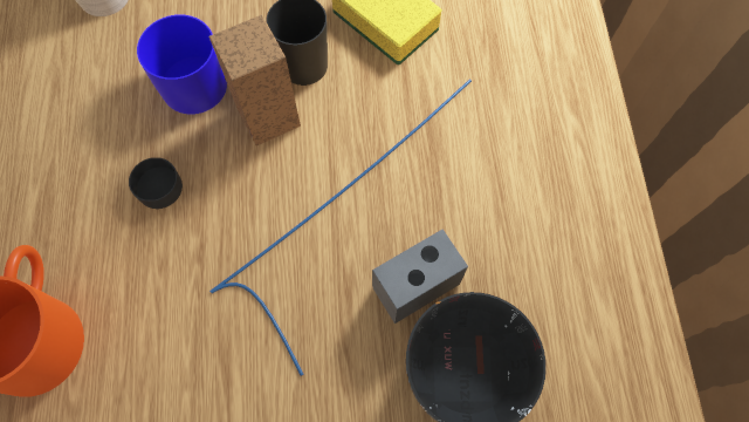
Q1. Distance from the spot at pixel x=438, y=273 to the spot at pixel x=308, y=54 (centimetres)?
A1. about 25 cm

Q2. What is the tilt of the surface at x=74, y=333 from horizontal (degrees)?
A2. about 90°

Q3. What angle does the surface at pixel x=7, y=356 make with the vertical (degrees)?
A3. about 90°

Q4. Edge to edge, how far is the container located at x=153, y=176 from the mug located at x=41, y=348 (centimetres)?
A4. about 10 cm

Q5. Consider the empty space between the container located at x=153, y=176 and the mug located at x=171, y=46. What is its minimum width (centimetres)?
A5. about 6 cm

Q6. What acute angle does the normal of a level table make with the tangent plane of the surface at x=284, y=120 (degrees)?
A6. about 0°

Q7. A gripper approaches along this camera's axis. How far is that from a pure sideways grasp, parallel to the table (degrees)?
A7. about 69°

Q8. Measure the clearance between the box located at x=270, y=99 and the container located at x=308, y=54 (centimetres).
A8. about 1 cm

